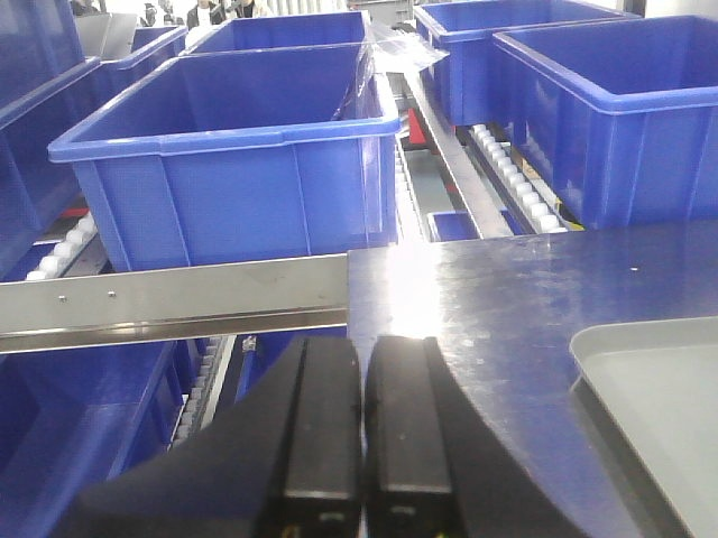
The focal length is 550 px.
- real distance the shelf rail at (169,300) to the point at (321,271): 184 mm
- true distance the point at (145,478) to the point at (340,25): 1211 mm
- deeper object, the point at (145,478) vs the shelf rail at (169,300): the shelf rail at (169,300)
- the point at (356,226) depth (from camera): 613 mm
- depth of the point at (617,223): 614 mm
